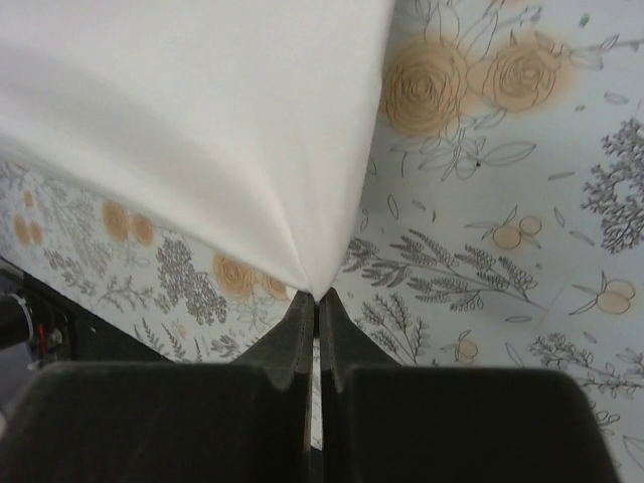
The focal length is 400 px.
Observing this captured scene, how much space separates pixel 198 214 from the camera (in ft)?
0.572

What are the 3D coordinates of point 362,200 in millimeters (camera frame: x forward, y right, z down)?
(210, 21, -24)

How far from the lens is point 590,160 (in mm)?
152

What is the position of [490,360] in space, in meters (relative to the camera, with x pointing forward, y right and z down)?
(0.192, 0.082, 0.056)

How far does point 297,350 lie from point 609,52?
15.4 cm

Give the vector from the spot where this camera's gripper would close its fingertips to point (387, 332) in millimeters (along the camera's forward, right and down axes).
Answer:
(71, 38, 29)

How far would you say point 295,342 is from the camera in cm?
9.1

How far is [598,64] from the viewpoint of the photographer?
0.144 metres

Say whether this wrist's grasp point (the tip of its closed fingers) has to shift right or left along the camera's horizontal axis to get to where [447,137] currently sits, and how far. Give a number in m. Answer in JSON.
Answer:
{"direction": "right", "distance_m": 0.058}

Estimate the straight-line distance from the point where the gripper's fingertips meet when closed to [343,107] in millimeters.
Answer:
83

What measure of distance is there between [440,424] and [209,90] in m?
0.197

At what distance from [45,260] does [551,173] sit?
1.660 ft

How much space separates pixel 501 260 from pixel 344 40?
12.1 centimetres

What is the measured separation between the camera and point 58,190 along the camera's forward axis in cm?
39.3

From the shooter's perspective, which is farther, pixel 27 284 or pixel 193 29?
pixel 27 284

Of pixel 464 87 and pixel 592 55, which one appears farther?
pixel 464 87

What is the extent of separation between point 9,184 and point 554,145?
55.2cm

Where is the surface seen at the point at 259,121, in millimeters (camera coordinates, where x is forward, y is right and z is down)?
(182, -29, -58)

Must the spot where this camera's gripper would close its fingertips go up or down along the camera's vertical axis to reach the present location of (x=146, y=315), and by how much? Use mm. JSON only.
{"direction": "down", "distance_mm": 44}

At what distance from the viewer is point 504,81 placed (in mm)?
162

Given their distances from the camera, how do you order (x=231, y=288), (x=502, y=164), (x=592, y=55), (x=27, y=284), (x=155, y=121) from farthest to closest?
(x=27, y=284) > (x=231, y=288) > (x=155, y=121) > (x=502, y=164) > (x=592, y=55)

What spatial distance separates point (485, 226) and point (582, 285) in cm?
4.5

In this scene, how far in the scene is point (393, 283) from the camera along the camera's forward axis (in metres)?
0.211

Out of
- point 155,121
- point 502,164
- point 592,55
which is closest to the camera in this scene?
point 592,55

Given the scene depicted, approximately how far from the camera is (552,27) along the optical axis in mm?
149

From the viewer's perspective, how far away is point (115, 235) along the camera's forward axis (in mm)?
354

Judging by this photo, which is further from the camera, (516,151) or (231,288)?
(231,288)
